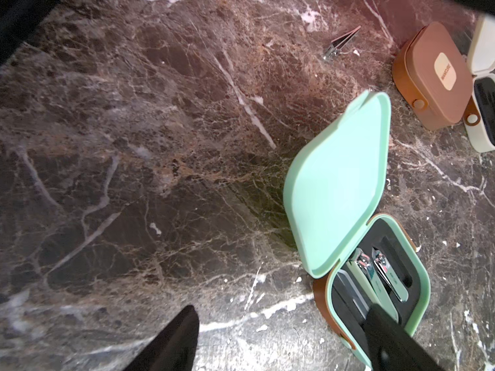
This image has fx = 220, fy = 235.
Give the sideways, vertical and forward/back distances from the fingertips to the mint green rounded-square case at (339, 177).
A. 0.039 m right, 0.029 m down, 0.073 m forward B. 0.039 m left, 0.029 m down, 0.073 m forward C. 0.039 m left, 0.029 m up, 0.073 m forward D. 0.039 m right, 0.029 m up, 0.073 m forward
D
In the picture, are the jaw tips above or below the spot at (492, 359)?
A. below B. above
B
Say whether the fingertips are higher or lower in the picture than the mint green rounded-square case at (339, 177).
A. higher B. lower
B
